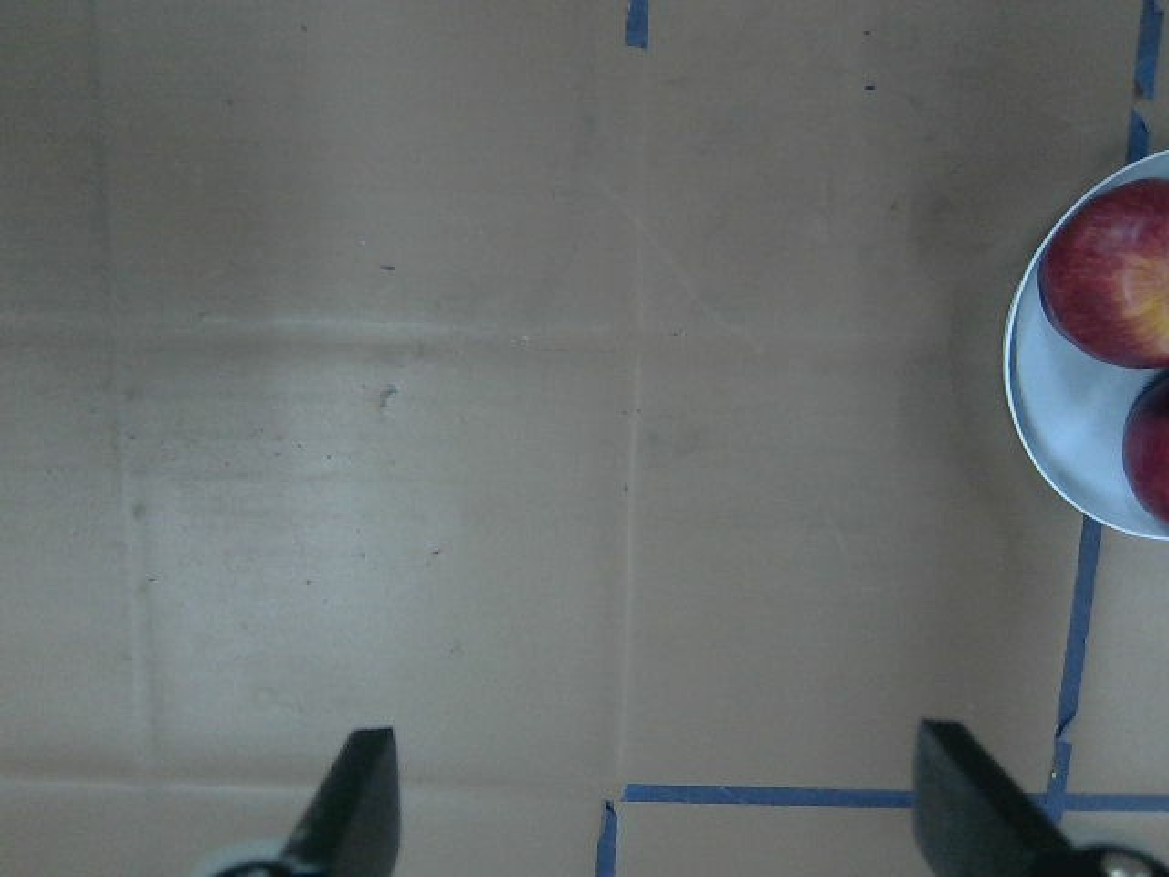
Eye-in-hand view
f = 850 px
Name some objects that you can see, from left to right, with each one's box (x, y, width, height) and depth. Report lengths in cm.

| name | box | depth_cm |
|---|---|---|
| blue tape | [623, 786, 290, 23] | 44.6 |
| white bowl | [1003, 152, 166, 389] | 40.3 |
| red apple | [1039, 179, 130, 188] | 33.9 |
| blue tape | [1039, 740, 33, 84] | 44.6 |
| blue tape | [1056, 515, 45, 225] | 42.2 |
| blue tape | [1067, 793, 102, 20] | 44.5 |
| blue tape | [1125, 110, 24, 54] | 39.0 |

